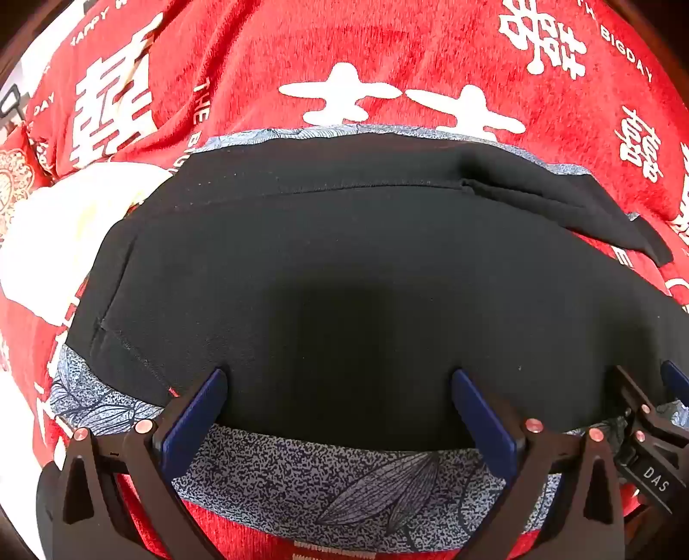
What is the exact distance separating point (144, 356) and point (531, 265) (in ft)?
0.709

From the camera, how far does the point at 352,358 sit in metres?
0.104

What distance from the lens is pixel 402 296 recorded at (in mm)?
117

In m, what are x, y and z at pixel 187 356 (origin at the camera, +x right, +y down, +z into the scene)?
(-0.070, 0.029, 0.107)

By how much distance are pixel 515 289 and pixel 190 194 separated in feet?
0.767

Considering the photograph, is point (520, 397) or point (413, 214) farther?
point (413, 214)

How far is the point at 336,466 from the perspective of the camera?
84 mm

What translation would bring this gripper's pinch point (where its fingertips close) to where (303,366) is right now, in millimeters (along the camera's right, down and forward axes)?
(-14, -5, -27)

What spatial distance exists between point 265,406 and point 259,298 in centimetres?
4.9

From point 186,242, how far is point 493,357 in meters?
0.175

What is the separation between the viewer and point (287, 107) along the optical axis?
31.2cm

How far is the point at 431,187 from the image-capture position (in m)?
0.153

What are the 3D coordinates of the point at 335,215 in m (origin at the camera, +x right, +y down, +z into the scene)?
(-0.001, -0.043, 0.144)

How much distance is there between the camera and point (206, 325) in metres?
0.114

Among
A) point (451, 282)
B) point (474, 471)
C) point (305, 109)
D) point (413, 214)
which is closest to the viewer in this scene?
point (474, 471)

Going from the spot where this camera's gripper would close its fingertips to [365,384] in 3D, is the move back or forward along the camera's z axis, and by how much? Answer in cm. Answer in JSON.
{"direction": "back", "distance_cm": 3.2}

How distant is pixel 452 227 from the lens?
0.447ft

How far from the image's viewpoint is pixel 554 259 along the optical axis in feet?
0.406

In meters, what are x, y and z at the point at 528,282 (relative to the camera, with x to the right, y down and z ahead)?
(0.103, -0.006, 0.117)

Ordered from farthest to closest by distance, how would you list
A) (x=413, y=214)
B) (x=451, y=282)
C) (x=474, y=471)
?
(x=413, y=214), (x=451, y=282), (x=474, y=471)

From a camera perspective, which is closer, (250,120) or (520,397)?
(520,397)

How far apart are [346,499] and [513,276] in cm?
13.1

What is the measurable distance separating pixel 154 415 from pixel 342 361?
0.318 feet

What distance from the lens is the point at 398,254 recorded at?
0.129 metres

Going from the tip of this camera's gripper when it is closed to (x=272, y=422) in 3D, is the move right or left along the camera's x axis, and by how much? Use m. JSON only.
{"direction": "left", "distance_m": 0.025}

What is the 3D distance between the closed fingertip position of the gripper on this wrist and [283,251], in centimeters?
6.3

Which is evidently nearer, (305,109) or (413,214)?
(413,214)
